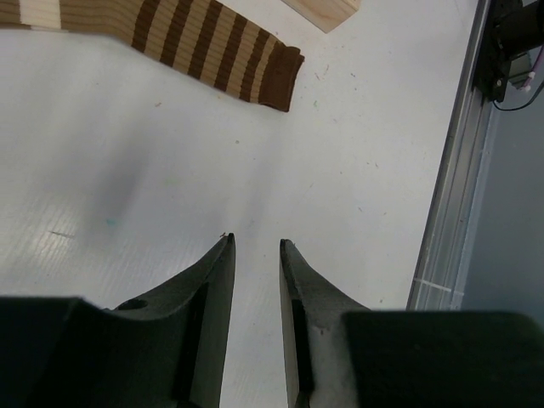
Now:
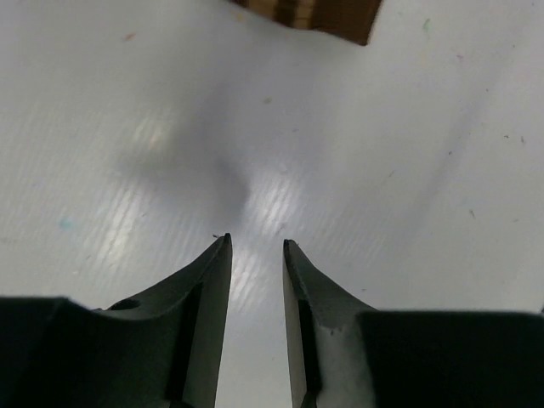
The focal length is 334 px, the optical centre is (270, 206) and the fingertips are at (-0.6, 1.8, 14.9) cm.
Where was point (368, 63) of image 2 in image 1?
[289, 122]
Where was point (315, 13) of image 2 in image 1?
[260, 95]
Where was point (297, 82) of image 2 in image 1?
[253, 132]
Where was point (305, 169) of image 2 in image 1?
[261, 182]
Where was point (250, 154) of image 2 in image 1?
[228, 173]
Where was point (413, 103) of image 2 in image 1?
[316, 144]
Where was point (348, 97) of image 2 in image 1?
[281, 140]
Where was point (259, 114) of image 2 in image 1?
[233, 149]
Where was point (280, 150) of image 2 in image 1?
[246, 171]
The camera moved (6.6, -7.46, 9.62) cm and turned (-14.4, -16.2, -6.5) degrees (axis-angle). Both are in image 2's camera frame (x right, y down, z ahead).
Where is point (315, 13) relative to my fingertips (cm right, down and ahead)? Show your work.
Match in image 1: (260, 95)
Lens distortion: small
Without the rotation = (260, 95) rotated by (14.4, 16.2, 6.5) degrees = (382, -11)
Disparity in x = 382 - 315 = 67 px
Pixels from centre = 382 - 270 = 112 px
Depth = (focal length * move right - pixels from centre * move ahead) / disparity = (334 * 6.6 - 112 * 9.62) / 67 = (2204.4 - 1077.44) / 67 = 1126.96 / 67 = 16.8 cm
Right of the camera: about 2.3 cm
Down from the camera: about -9.9 cm
From the fingertips = (right, down, depth) - fingertips = (2.3, -9.9, 16.8) - (-0.6, 1.8, 14.9) = (2.9, -11.7, 1.9) cm
If I closed now, would that point be between the fingertips? no
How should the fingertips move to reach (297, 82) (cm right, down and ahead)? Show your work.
Match in image 1: (253, 132)
Lens distortion: small
Without the rotation = (253, 132) rotated by (14.4, 16.2, 6.5) degrees = (367, 36)
Disparity in x = 367 - 297 = 70 px
Pixels from centre = 367 - 270 = 97 px
Depth = (focal length * move right - pixels from centre * move ahead) / disparity = (334 * 6.6 - 97 * 9.62) / 70 = (2204.4 - 933.14) / 70 = 1271.26 / 70 = 18.2 cm
Right of the camera = (x - centre x) * depth / focal length = (297 - 270) * 18.2 / 334 = 1.5 cm
Down from the camera = (y - centre y) * depth / focal length = (82 - 206) * 18.2 / 334 = -6.8 cm
From the fingertips = (right, down, depth) - fingertips = (1.5, -6.8, 18.2) - (-0.6, 1.8, 14.9) = (2.1, -8.6, 3.3) cm
If I closed now, would that point be between the fingertips? no
